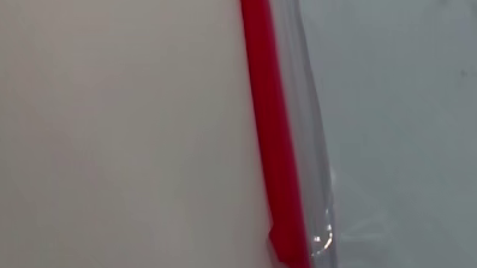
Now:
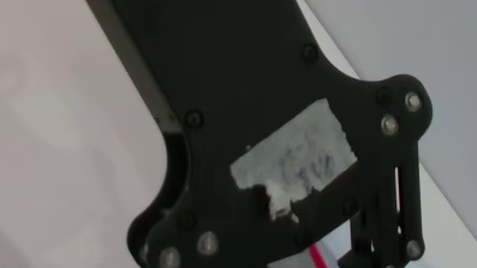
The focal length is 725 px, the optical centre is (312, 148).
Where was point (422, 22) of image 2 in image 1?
out of view
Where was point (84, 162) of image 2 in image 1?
out of view
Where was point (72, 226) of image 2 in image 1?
out of view
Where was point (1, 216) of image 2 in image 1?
out of view
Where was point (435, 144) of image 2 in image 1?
out of view
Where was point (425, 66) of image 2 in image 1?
out of view
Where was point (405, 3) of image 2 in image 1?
out of view
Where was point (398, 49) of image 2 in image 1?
out of view
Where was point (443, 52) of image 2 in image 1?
out of view
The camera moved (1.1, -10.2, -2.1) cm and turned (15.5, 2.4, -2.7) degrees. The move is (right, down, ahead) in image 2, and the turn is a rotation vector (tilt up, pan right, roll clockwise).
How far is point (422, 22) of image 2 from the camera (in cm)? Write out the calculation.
Same point in image 1: out of view, so can't triangulate
Estimated depth ≈ 49.7 cm
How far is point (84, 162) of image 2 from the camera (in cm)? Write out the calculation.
Same point in image 1: out of view, so can't triangulate
Estimated depth ≈ 32.9 cm
